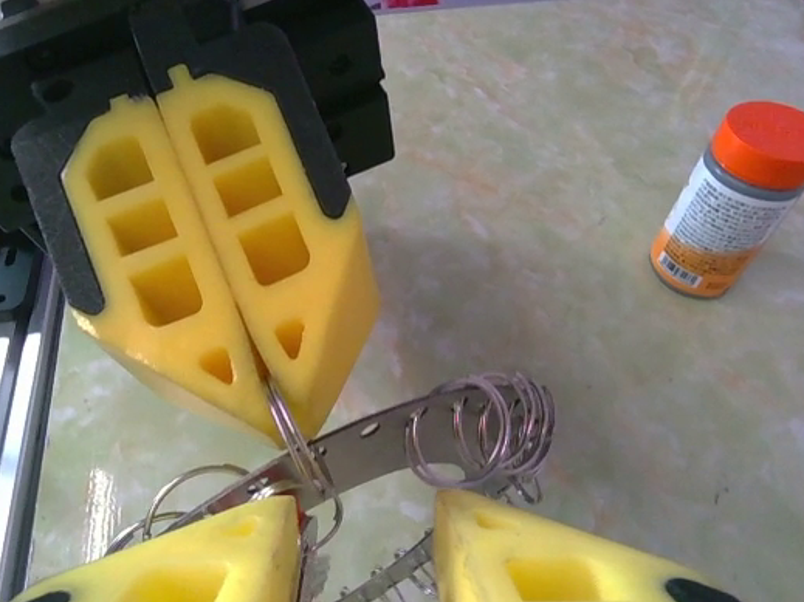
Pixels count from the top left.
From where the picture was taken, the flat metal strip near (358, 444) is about 11 centimetres away.
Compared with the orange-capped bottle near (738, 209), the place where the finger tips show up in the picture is lower.
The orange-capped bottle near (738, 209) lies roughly 31 centimetres from the fingertips.
